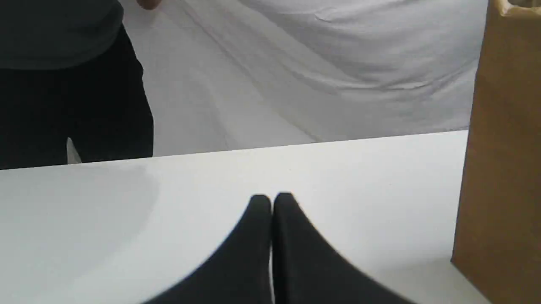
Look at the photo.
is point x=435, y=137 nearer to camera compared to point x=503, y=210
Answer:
no
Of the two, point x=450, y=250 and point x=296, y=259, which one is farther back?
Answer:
point x=450, y=250
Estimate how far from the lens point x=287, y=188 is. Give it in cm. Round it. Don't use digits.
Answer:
fifty-six centimetres
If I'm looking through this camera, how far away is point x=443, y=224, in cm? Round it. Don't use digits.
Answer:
forty-five centimetres
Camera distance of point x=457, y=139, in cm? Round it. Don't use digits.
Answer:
sixty-six centimetres
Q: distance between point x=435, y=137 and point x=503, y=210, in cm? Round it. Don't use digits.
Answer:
thirty-eight centimetres
